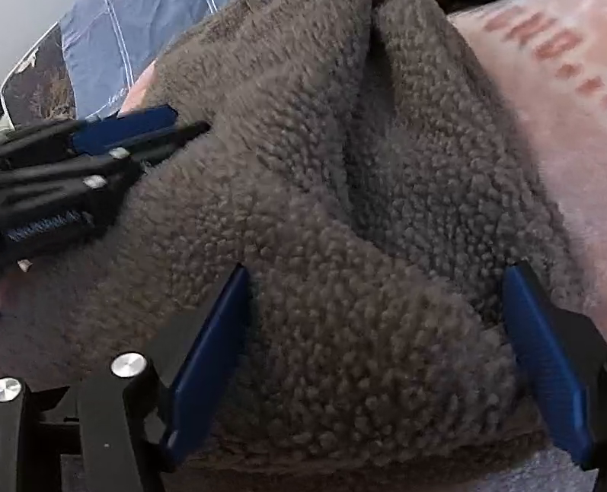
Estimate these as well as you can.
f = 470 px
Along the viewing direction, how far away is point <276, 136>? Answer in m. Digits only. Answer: 0.136
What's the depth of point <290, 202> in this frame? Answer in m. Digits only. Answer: 0.121
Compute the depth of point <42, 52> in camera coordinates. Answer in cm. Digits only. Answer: 130.4
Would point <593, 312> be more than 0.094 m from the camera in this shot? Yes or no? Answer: yes
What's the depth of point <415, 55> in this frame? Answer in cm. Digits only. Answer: 16.3
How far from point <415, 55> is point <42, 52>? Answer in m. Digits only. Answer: 1.569
